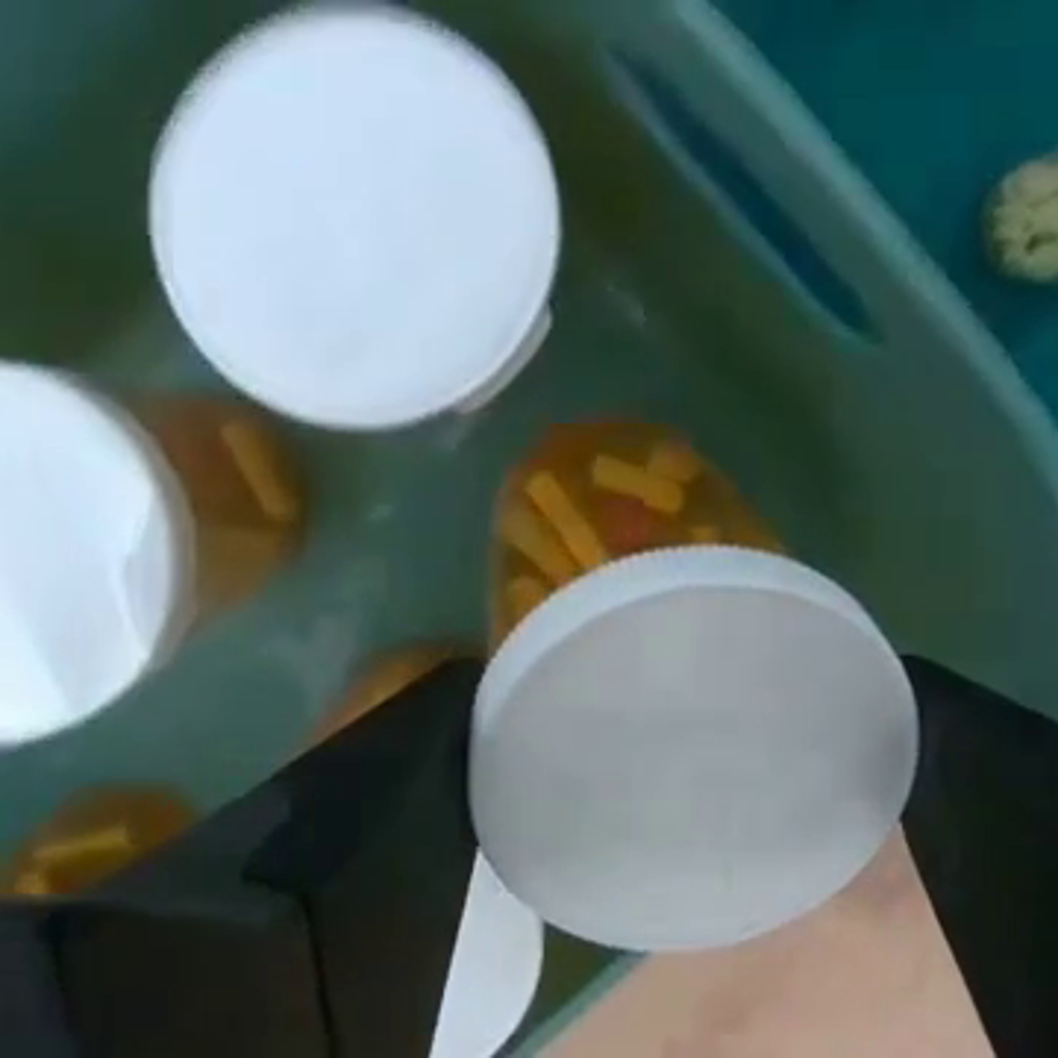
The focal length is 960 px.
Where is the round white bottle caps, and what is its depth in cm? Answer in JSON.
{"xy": [354, 213], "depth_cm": 10.3}
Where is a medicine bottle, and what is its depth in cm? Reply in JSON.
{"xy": [686, 747], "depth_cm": 9.1}
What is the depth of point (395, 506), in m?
0.18
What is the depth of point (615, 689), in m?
0.09
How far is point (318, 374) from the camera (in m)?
0.11
